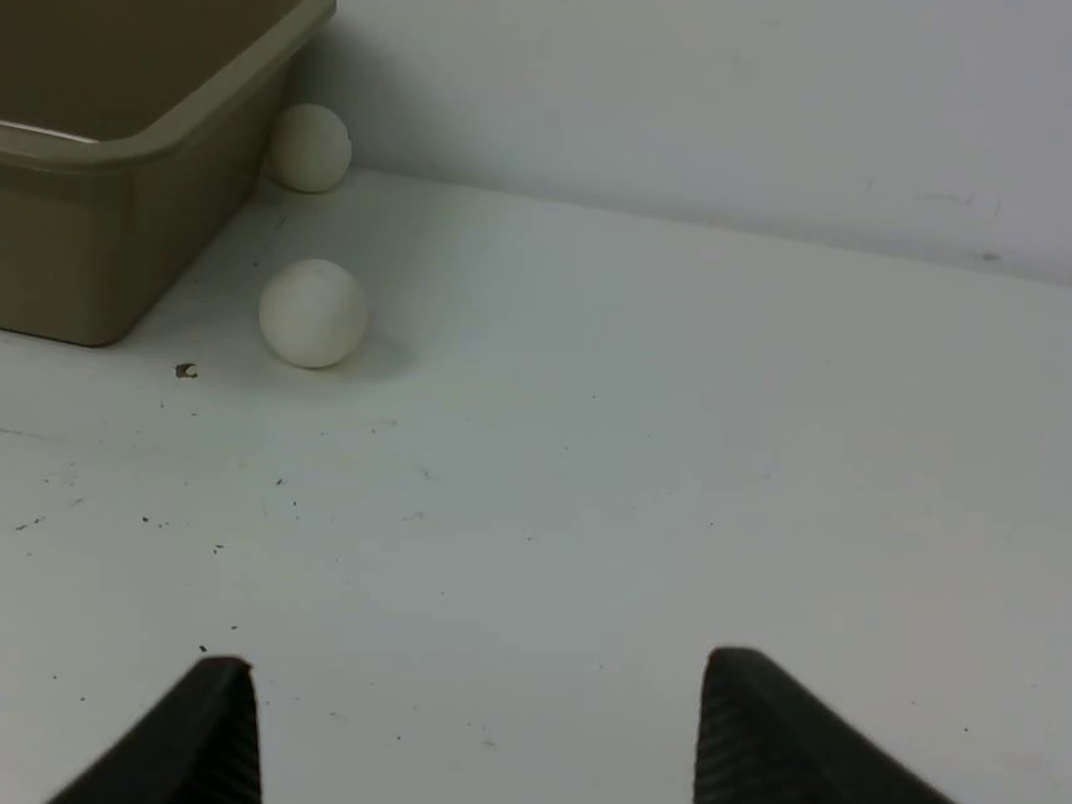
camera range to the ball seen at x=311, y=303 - 410 mm.
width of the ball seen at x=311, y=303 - 39 mm.
